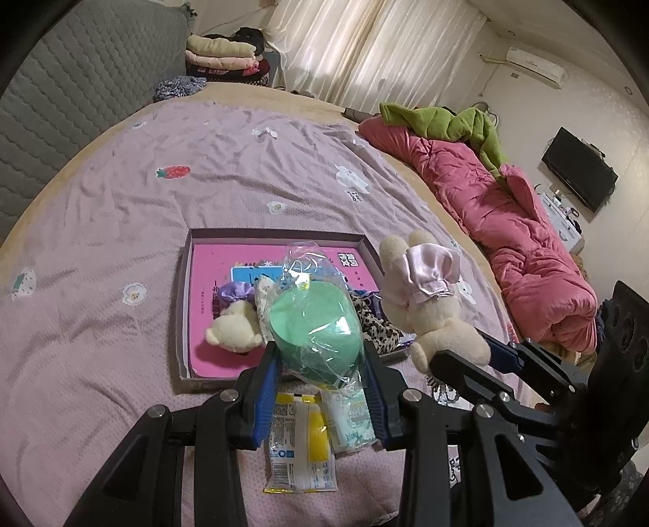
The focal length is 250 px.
### Is the purple bow at (237, 292) in excess of 0.41 m from the lens?
No

### Camera distance of the green cloth at (468, 126)? A rough figure will do. Reply in plain English.
The z-distance from the camera to the green cloth at (468, 126) is 0.82 m.

### How much distance lies between the green cloth at (468, 126) and the purple bedspread at (122, 203), point to point? A rough figure will do. Reply in plain English.
The distance separating the green cloth at (468, 126) and the purple bedspread at (122, 203) is roughly 1.27 m.

### how far is it point (319, 170) to the purple bow at (237, 292)
A rough figure will do. Reply in plain English.
The segment joining point (319, 170) and the purple bow at (237, 292) has a length of 0.45 m.

### Give me the difference in range between point (319, 170) and the purple bedspread at (122, 203), the first being farther. A rough figure will do. Reply in plain English.
Subtracting the depth of the purple bedspread at (122, 203) from that of point (319, 170) gives 0.27 m.

### Is it more than 0.2 m from the camera to point (393, 442)?
No

### If you stretched a string from point (346, 406) straight to point (393, 442), how long would it be? A rough figure will do. Reply in plain English.
The 3D distance between point (346, 406) and point (393, 442) comes to 0.20 m.

### Depth to point (346, 406), please. A rough figure will do. Reply in plain English.
The z-distance from the camera to point (346, 406) is 0.24 m.

